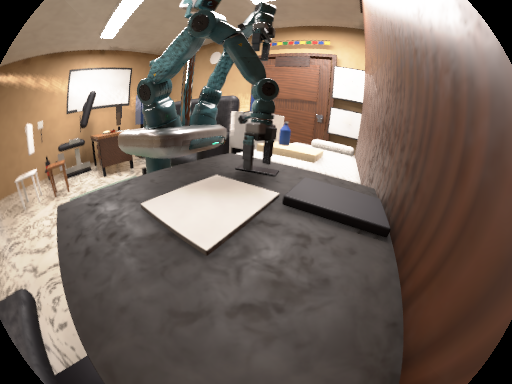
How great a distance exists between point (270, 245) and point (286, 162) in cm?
97.2

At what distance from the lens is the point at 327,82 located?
2448 mm

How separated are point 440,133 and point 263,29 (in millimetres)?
616

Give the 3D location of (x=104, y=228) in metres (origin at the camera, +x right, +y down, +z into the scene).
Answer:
(-0.245, 0.059, 0.198)

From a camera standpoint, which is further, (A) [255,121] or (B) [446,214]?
(A) [255,121]

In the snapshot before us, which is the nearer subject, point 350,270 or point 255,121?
point 350,270

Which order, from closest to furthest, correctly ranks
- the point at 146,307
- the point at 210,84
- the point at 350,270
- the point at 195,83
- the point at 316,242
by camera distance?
the point at 146,307 < the point at 350,270 < the point at 316,242 < the point at 210,84 < the point at 195,83

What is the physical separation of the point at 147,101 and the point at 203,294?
654mm

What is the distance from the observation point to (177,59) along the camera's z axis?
38.3 centimetres

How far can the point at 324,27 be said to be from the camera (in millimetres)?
2067

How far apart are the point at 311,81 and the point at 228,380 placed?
3.432 meters

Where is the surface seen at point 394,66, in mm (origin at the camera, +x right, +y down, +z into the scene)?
(437, -396, 312)

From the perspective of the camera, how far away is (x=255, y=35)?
423 mm

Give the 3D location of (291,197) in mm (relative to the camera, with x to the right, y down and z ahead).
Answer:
(68, 10, 324)

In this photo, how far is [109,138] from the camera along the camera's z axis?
86.89 inches

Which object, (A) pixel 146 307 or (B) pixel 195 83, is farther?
(B) pixel 195 83

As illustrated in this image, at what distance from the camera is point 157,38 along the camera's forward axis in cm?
256.1

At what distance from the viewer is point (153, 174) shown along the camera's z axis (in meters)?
0.439

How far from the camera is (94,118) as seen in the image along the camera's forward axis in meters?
2.814

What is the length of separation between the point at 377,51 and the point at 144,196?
1274 mm

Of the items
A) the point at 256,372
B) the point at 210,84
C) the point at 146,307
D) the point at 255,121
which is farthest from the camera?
the point at 210,84

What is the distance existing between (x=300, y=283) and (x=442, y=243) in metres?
0.163

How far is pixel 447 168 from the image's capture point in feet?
0.347
